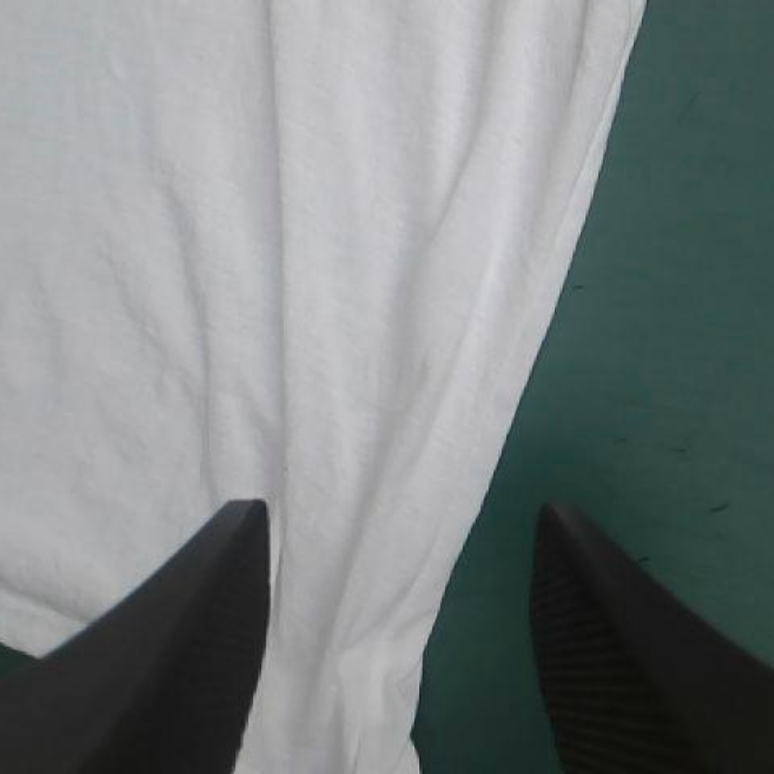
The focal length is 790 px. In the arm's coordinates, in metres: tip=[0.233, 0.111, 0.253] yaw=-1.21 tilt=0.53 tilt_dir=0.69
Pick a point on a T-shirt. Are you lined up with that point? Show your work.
T-shirt: at (202, 257)
Where the gripper would land: (480, 502)
Gap right in the picture ~ -0.111 m
Gap up in the picture ~ 0.093 m
Picture right, in the arm's axes = (cos(yaw), sin(yaw)) = (cos(-1.21), sin(-1.21)) = (0.353, -0.936)
Picture up, in the arm's axes = (-sin(yaw), cos(yaw)) = (0.936, 0.353)
Move = gap right * picture right + gap up * picture up = -0.111 * (0.353, -0.936) + 0.093 * (0.936, 0.353) = (0.048, 0.137) m
Target = tip + move = (0.233, 0.111) + (0.048, 0.137) = (0.281, 0.248) m
Distance to move = sqrt(0.048**2 + 0.137**2) = 0.145 m
Lined up (within 0.02 m)? 0.145 >= 0.02, so no
